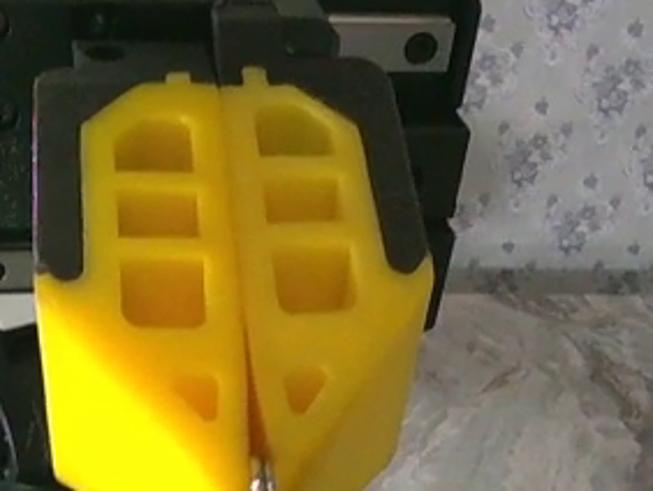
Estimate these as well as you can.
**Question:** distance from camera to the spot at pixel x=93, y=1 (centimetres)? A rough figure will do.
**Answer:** 14

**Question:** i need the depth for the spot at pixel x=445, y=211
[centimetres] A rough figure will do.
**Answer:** 18

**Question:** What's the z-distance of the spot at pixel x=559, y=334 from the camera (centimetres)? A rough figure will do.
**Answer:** 73

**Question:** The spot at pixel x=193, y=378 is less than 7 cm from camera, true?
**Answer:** no

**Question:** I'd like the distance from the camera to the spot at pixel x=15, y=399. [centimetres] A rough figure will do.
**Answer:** 40

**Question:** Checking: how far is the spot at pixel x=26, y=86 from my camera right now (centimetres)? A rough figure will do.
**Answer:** 15

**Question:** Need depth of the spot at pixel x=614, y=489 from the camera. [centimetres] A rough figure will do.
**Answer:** 58

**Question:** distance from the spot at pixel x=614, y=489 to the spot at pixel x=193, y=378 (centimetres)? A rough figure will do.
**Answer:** 54

